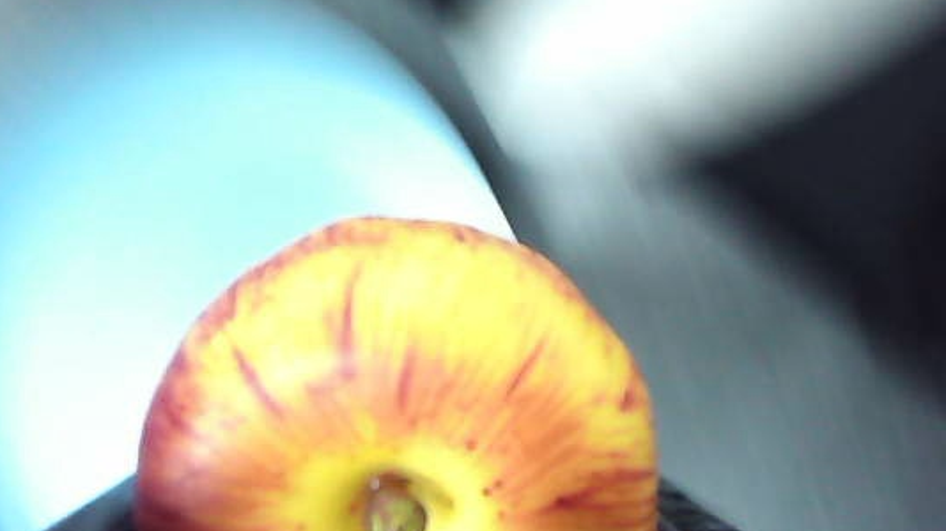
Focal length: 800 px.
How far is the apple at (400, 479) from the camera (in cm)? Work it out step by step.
Physical size ≈ 5.6 cm
Endpoints: (139, 479), (656, 479)
Size in the image = 656 - 139 = 517 px
Distance from the camera = focal length × physical size / size in the image = 800 × 5.6 / 517 = 8.7 cm
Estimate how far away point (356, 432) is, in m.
0.081
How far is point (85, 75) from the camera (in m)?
0.260
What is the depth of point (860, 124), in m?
0.230
